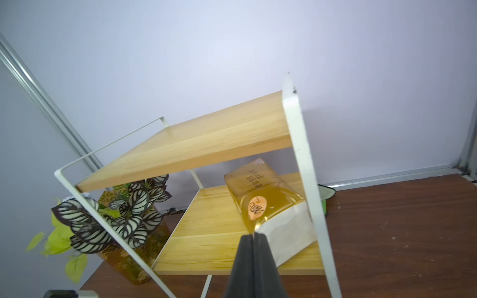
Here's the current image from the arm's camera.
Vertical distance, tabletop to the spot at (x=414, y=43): 31.9 centimeters
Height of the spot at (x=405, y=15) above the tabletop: 37.8 centimeters
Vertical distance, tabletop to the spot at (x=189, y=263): 17.4 centimeters
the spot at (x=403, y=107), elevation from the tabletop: 18.7 centimeters
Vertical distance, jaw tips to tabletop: 31.2 centimeters
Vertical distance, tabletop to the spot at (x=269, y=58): 40.0 centimeters
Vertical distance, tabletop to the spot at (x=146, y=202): 23.4 centimeters
